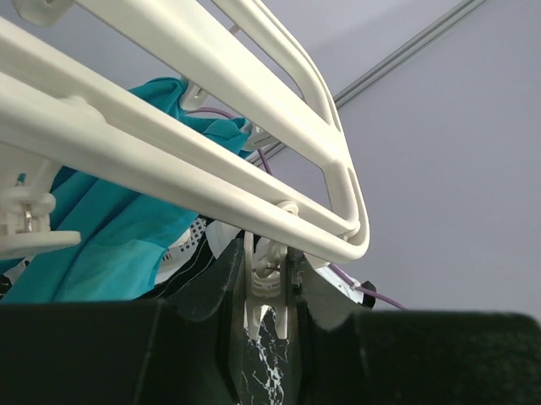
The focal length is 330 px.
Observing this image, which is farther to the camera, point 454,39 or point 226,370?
point 454,39

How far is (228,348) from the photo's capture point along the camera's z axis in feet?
0.247

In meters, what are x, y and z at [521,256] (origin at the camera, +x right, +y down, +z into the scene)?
(0.534, 0.110, 0.695)

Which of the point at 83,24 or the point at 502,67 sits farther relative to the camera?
the point at 502,67

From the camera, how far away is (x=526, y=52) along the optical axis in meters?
0.706

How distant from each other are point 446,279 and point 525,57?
0.518 metres

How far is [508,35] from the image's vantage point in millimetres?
724

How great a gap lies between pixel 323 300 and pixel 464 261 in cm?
80.3

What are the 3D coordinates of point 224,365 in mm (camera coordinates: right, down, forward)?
(-10, 34, 70)

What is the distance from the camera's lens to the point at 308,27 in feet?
2.165

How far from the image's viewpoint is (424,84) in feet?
2.657

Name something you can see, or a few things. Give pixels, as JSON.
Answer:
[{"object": "hanger", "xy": [170, 173]}]

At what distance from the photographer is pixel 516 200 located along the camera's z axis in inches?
27.71

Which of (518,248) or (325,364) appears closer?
(325,364)

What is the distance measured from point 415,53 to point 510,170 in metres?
0.364

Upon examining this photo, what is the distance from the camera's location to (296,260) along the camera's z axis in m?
0.115

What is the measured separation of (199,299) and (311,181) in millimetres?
838

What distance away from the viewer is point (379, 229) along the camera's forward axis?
2.796 feet
